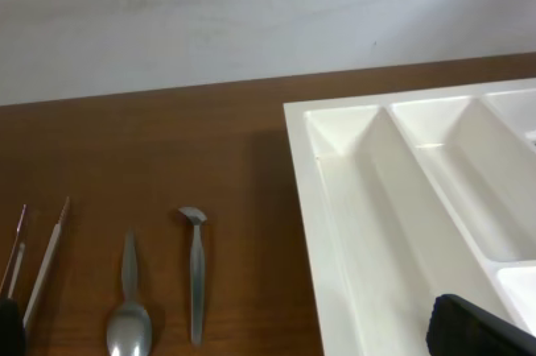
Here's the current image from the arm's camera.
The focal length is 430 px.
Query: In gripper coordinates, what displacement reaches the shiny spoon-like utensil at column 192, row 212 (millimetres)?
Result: 33 mm left, 127 mm down and 248 mm forward
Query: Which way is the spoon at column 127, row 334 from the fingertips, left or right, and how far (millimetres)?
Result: 62 mm left
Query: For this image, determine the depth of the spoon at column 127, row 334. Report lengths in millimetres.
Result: 261 mm
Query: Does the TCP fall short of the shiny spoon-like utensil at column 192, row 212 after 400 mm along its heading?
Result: no
